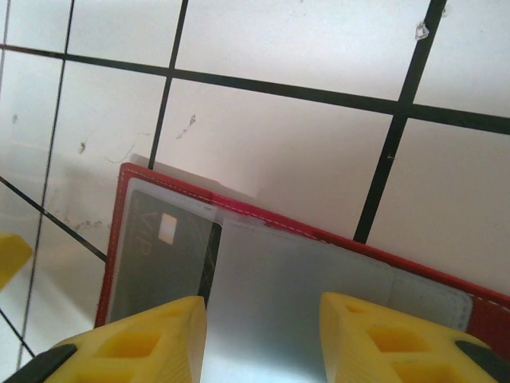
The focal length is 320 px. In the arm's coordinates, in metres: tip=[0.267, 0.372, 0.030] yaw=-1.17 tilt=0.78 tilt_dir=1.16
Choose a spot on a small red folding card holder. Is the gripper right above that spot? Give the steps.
Small red folding card holder: at (489, 319)
Where the gripper would land: (276, 304)
Gap right in the picture ≈ 0.055 m
Gap up in the picture ≈ 0.003 m
Picture right, in the arm's axes = (cos(yaw), sin(yaw)) = (cos(-1.17), sin(-1.17)) = (0.390, -0.921)
Picture up, in the arm's axes = (-sin(yaw), cos(yaw)) = (0.921, 0.390)
Move = gap right × picture right + gap up × picture up = 0.055 × (0.390, -0.921) + 0.003 × (0.921, 0.390) = (0.024, -0.049) m
New position = tip + move = (0.267, 0.372) + (0.024, -0.049) = (0.291, 0.323) m
Distance to move = √(0.024² + (-0.049)²) = 0.055 m
Lined up (within 0.02 m)? 0.055 ≥ 0.02, so no
